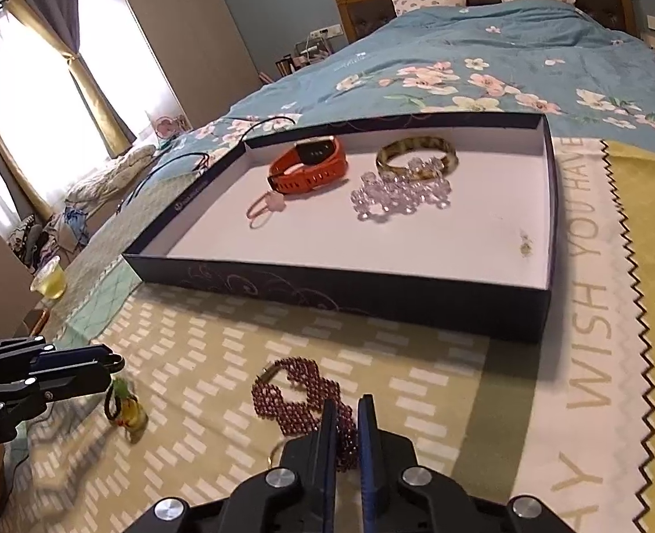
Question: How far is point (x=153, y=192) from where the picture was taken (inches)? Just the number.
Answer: 19.1

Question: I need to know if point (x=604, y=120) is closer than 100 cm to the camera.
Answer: yep

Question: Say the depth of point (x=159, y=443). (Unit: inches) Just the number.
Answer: 6.0

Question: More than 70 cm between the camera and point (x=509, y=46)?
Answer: yep

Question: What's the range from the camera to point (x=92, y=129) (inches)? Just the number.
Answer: 80.3

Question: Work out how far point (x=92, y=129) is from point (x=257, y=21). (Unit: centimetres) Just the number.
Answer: 148.1

